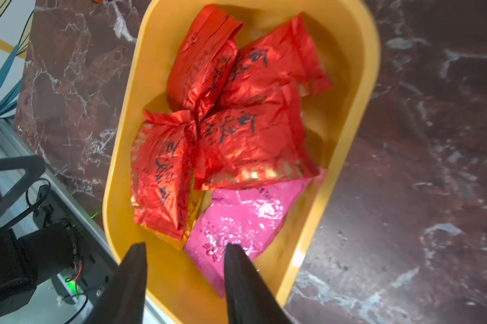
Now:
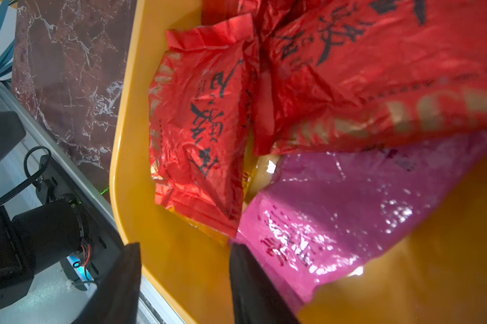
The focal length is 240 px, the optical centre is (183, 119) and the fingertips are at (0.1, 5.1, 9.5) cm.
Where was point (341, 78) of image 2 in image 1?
[227, 153]
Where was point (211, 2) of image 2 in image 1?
[171, 92]
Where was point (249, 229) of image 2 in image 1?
[196, 238]
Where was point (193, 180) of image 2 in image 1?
[158, 206]
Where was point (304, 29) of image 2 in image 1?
[214, 123]
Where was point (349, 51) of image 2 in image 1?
[230, 140]
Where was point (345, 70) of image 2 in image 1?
[228, 149]
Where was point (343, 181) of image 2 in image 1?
[242, 205]
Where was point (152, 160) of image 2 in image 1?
[132, 192]
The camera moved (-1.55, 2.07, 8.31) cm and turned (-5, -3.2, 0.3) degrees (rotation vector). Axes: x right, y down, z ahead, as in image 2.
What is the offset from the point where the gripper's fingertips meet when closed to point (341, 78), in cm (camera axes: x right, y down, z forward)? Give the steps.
Same point in image 1: (227, 153)
Lens distortion: small
With the camera's turn undone = (227, 153) rotated by (5, 3.2, -0.3) degrees = (241, 132)
Parallax in x = 241 - 341 = -100 px
Pixels from centre = 241 - 183 = 58 px
Depth = (focal length * move right - pixels from centre * move ahead) / parallax = (240 * (-1.55) - 58 * 8.31) / (-100) = (-372 - 481.98) / (-100) = -853.98 / (-100) = 8.5 cm
Right of the camera ≈ 5.6 cm
Down from the camera ≈ -1.3 cm
Offset = (right, down, depth) - fingertips = (5.6, -1.3, 8.5) - (0.1, 5.1, 9.5) = (5.5, -6.4, -1.0) cm
Between the fingers? no
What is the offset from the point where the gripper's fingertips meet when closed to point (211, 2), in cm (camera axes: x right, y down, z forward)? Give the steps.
Same point in image 1: (171, 92)
Lens distortion: small
With the camera's turn undone = (171, 92) rotated by (5, 3.2, -0.3) degrees = (184, 71)
Parallax in y = 71 - 2 = 69 px
Pixels from centre = 71 - 119 = -48 px
Depth = (focal length * move down - pixels from centre * move ahead) / parallax = (240 * 2.07 - (-48) * 8.31) / 69 = (496.8 - (-398.88)) / 69 = 895.68 / 69 = 13.0 cm
Right of the camera ≈ 1.5 cm
Down from the camera ≈ -5.9 cm
Offset = (right, down, depth) - fingertips = (1.5, -5.9, 13.0) - (0.1, 5.1, 9.5) = (1.4, -11.0, 3.5) cm
Between the fingers? no
